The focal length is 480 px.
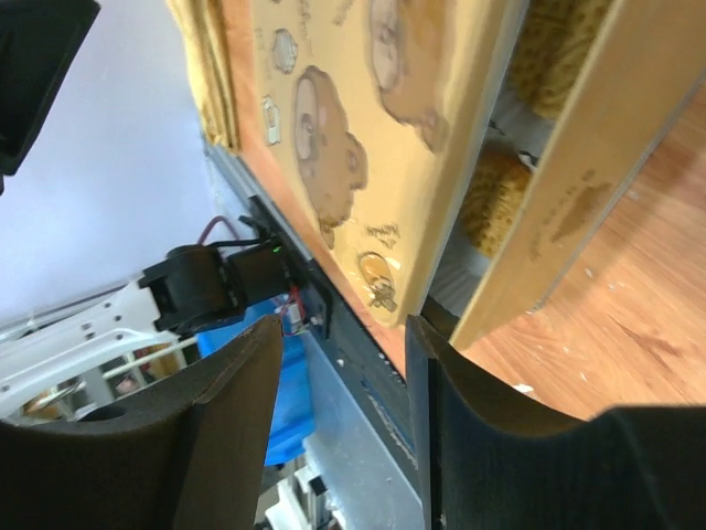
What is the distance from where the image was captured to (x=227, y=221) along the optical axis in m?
0.770

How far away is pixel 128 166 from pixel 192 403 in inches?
28.54

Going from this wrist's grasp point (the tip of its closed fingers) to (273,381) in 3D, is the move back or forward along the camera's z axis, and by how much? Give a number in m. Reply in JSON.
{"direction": "back", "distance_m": 0.025}

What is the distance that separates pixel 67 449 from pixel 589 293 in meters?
0.202

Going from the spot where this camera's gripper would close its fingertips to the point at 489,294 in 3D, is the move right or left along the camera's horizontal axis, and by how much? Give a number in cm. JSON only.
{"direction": "right", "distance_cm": 5.3}

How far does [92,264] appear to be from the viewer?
31.10 inches

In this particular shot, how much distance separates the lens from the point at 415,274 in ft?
0.611

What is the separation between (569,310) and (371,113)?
0.126 m

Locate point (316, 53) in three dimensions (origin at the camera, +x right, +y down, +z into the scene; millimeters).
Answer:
(-16, -90, 201)

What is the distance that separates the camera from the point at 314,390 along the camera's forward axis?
654mm

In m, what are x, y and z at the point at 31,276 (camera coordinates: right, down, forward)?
(-0.504, 0.018, 0.747)

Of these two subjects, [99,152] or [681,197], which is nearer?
[681,197]

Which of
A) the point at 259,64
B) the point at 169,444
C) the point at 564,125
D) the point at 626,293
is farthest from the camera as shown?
the point at 259,64

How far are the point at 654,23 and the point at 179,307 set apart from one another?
0.446m

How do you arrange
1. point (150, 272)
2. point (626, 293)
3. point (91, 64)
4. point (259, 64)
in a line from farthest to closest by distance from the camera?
1. point (91, 64)
2. point (150, 272)
3. point (259, 64)
4. point (626, 293)

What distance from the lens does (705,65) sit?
134 mm

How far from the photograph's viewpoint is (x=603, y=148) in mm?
137

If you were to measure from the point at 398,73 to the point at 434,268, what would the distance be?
7.3 cm

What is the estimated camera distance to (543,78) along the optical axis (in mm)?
164

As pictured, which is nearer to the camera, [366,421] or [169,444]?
[169,444]

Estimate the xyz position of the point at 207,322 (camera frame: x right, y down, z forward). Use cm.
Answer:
(-14.5, 5.8, 47.9)

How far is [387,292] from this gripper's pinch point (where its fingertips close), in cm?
6.2

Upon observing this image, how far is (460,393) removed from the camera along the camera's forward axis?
8.3 cm

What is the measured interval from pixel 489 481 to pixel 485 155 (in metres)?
0.174

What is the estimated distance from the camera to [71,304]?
814 millimetres

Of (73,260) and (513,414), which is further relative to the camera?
(73,260)

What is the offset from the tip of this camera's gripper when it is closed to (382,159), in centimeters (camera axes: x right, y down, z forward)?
(1.4, -5.8, 2.7)
